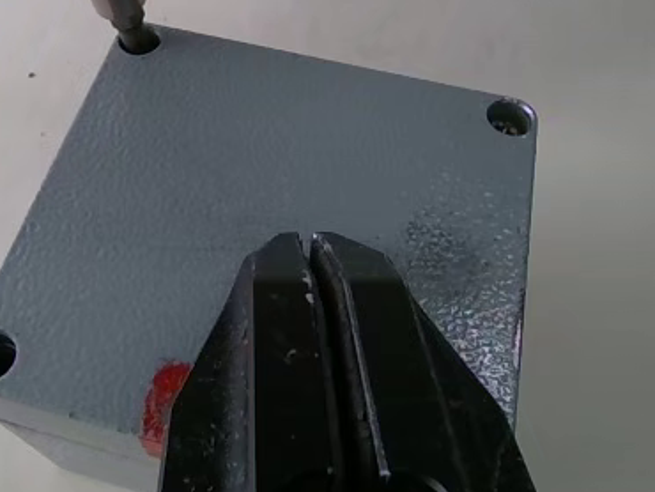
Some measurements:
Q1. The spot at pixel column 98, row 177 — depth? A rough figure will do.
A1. 11cm.

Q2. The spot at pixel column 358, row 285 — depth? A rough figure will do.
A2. 8cm.

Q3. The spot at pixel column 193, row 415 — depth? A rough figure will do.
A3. 7cm.

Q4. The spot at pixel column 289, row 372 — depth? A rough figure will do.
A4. 7cm.

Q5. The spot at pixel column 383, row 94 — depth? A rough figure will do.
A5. 13cm.

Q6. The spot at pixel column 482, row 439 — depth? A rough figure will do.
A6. 7cm.

